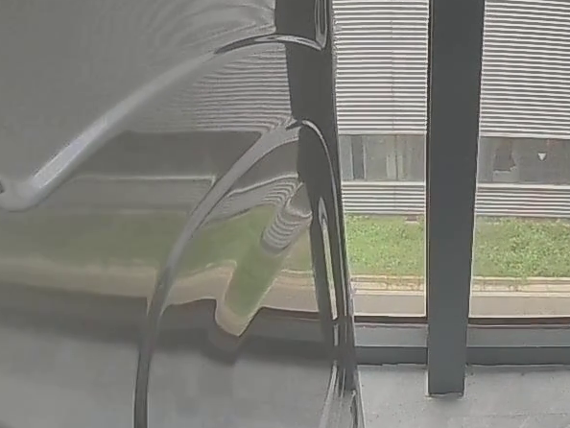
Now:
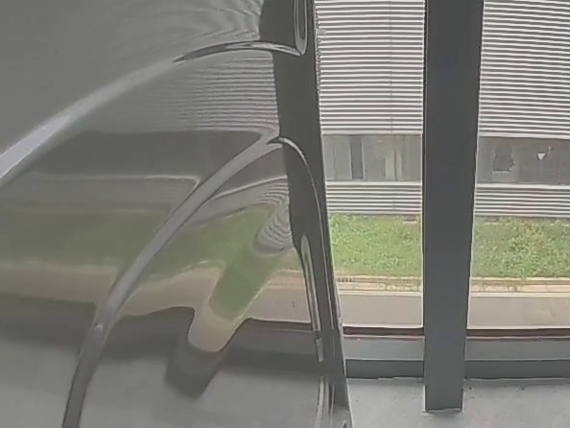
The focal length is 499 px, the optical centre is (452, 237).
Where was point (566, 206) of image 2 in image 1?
[568, 206]
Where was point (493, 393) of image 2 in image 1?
[494, 379]
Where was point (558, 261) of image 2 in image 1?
[559, 261]
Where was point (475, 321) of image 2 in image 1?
[476, 312]
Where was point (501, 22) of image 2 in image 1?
[500, 22]
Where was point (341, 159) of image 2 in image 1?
[344, 159]
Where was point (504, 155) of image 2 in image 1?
[505, 155]
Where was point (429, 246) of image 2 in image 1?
[432, 244]
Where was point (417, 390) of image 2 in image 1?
[421, 375]
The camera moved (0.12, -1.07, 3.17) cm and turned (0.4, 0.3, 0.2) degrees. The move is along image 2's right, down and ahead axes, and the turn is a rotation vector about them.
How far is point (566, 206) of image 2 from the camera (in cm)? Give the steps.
Same point in image 1: (568, 206)
Lens distortion: small
Corrected for the turn = (568, 206) rotated by (-0.4, -0.3, -0.2) degrees = (565, 209)
Disparity in y = 209 − 206 = 3 px, too small to triangulate
Depth by eye ≈ 85.2 cm
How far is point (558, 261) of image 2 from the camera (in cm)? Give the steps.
Same point in image 1: (559, 261)
Lens distortion: small
Corrected for the turn = (559, 261) rotated by (-0.4, -0.3, -0.2) degrees = (556, 264)
Disparity in y = 264 − 261 = 3 px, too small to triangulate
Depth by eye ≈ 90.2 cm
